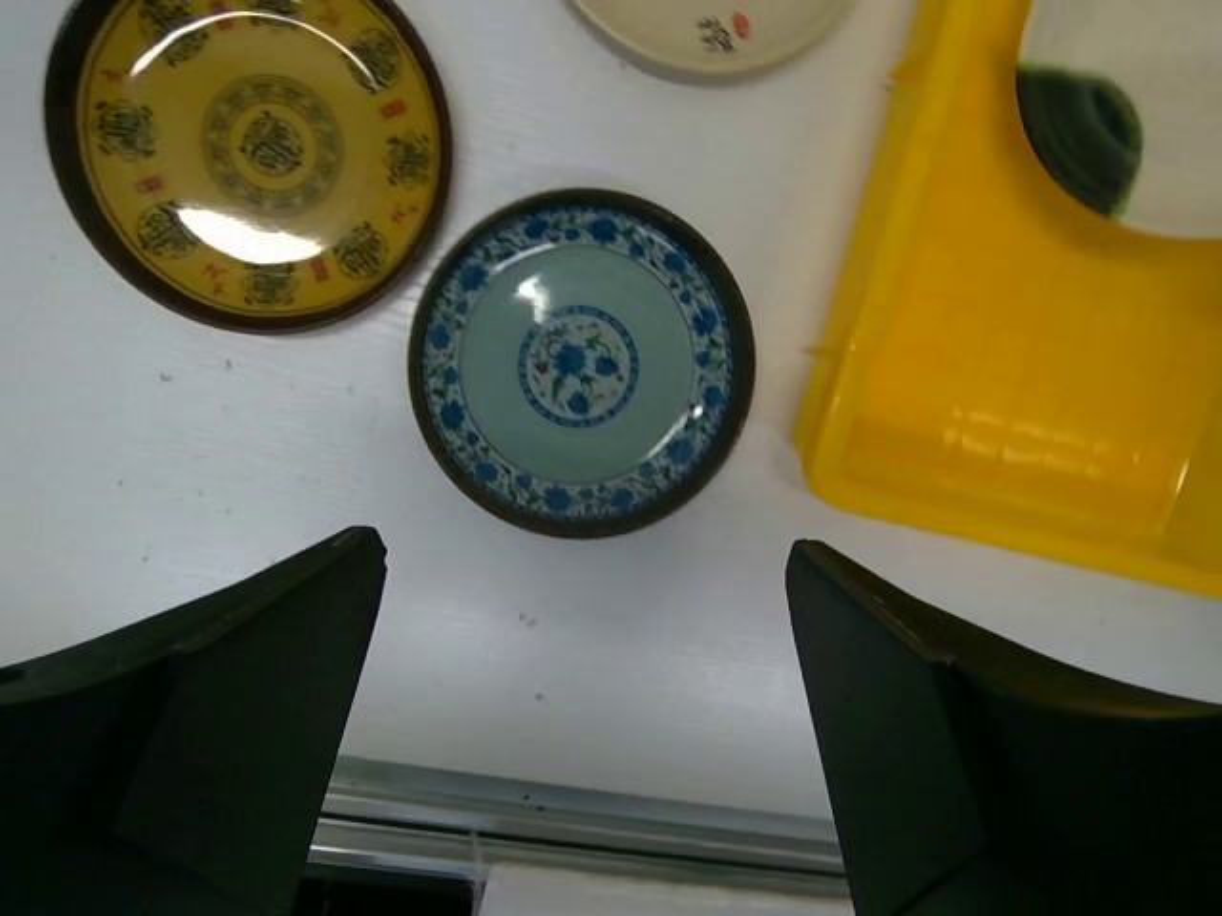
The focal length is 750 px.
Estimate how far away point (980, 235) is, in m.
0.35
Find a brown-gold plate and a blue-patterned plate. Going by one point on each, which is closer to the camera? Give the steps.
Brown-gold plate: at (252, 151), depth ≈ 30.3 cm
Blue-patterned plate: at (583, 353), depth ≈ 33.6 cm
Comparison: 30.3 < 33.6
Closer to the camera: brown-gold plate
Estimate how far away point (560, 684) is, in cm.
36.7
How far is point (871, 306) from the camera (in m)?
0.29
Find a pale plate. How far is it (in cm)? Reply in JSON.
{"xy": [680, 37], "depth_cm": 31.5}
